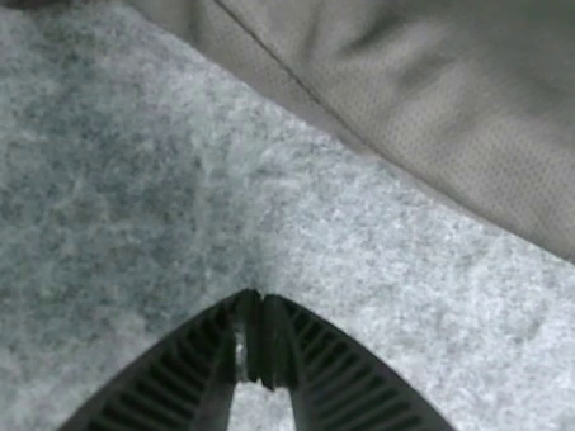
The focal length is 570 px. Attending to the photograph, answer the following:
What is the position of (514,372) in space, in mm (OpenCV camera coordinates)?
(56, 38, 140)

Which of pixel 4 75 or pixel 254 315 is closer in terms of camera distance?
pixel 254 315

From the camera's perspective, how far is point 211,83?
0.146 m

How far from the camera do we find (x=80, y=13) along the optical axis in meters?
0.148

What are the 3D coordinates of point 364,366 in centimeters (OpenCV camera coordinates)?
(1.4, 2.6, 10.1)

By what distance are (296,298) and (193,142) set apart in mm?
47

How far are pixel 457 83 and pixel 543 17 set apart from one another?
0.084ft

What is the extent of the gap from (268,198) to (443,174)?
44mm

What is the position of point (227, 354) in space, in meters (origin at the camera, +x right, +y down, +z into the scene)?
(-0.011, 0.026, 0.110)

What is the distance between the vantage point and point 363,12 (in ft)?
0.413

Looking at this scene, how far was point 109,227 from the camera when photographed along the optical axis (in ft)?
0.470

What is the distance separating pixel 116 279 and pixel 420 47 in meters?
0.090

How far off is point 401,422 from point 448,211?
68 mm

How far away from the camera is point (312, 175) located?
5.68 inches

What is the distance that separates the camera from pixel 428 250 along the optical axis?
14.3 cm

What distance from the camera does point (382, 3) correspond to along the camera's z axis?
0.414ft

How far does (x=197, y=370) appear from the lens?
0.342 feet

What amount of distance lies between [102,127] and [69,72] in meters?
0.016

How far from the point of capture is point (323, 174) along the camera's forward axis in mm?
144
